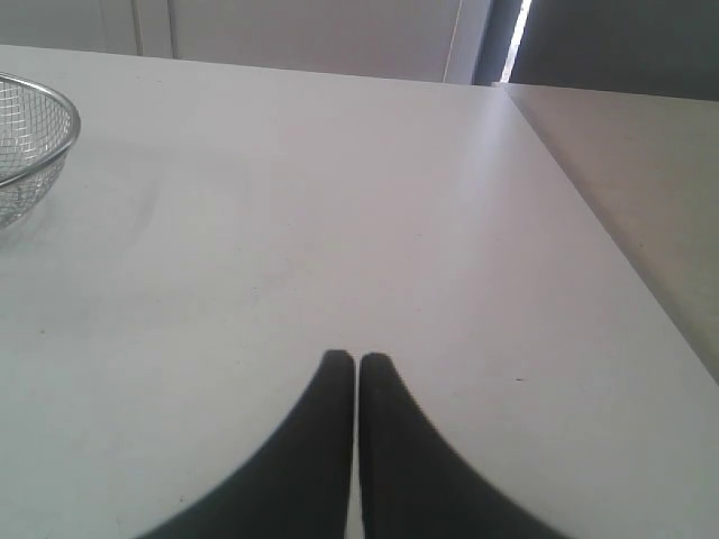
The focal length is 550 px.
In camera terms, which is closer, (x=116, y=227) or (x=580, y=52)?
(x=116, y=227)

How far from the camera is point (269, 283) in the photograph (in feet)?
1.252

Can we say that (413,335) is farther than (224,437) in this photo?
Yes

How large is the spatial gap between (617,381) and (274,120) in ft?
1.350

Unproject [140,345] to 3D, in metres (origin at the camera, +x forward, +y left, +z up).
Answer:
(0.328, 0.128, -0.060)

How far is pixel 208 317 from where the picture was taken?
351 millimetres

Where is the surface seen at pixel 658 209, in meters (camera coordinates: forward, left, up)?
(0.527, -0.284, 0.033)

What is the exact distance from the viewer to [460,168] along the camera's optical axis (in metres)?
0.542

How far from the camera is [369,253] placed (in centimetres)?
41.8

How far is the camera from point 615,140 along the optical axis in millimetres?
645

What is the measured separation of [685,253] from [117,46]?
847mm

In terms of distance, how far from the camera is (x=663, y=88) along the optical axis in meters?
0.914

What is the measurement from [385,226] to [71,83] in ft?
1.345

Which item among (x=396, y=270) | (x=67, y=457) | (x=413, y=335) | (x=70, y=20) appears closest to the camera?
(x=67, y=457)

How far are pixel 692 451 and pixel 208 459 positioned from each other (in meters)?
0.257

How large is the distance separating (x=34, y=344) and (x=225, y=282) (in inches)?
4.55

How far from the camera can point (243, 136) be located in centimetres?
55.4

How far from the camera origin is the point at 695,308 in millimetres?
411

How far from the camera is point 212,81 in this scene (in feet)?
2.174

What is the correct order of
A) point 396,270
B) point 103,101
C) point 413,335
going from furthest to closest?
1. point 103,101
2. point 396,270
3. point 413,335

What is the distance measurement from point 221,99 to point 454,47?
1.470 ft

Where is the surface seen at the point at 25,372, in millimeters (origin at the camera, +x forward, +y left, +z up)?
(306, 182, -70)

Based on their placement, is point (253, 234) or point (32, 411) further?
point (253, 234)
